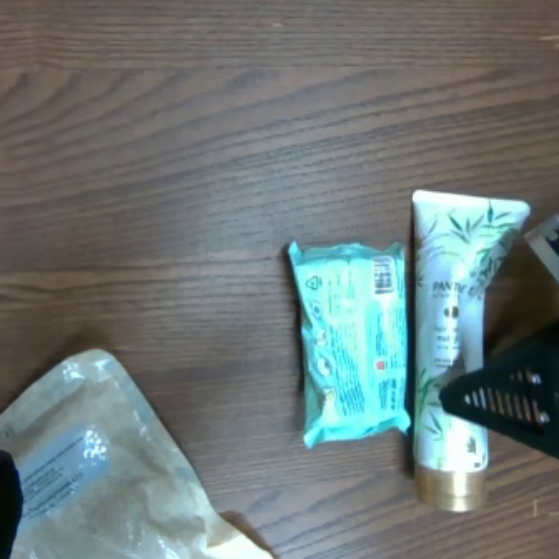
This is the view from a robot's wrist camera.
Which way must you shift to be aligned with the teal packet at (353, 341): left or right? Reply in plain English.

The answer is right.

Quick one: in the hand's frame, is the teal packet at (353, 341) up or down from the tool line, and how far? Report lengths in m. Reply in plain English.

Go 0.112 meters down.

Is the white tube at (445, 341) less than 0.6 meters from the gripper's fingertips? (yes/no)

yes

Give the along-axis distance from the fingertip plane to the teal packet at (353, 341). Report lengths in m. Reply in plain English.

I'd say 0.230 meters.

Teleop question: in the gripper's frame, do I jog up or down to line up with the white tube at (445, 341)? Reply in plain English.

The gripper should go down.

